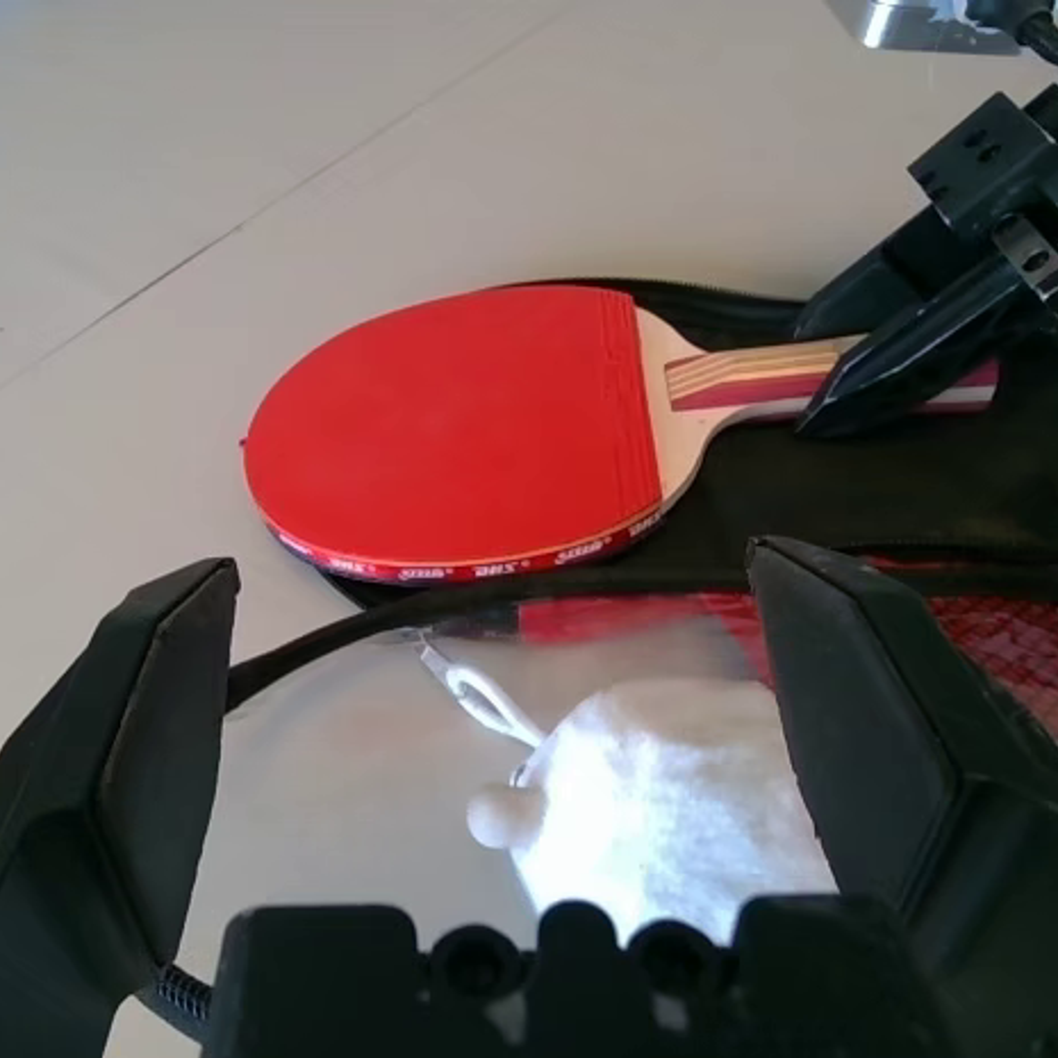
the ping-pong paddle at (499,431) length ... 200 millimeters
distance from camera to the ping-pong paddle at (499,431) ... 314 millimeters
